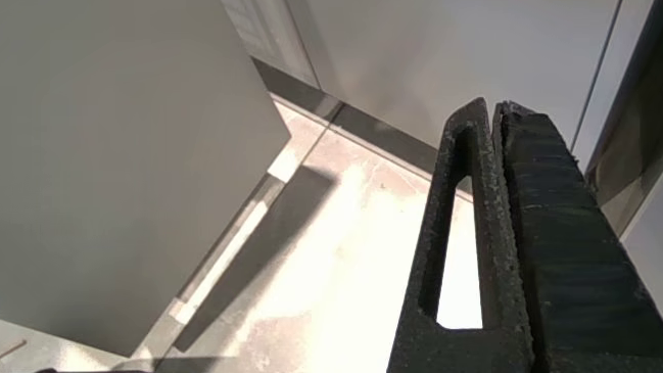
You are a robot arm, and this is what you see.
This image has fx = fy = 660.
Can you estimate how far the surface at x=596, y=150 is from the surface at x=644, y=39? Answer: About 193 mm.
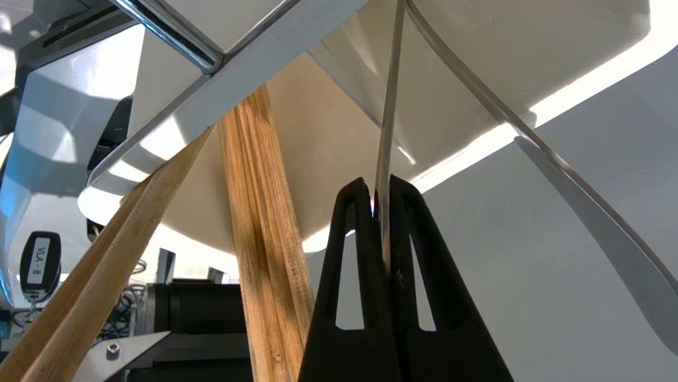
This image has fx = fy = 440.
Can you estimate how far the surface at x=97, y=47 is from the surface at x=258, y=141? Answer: About 354 mm.
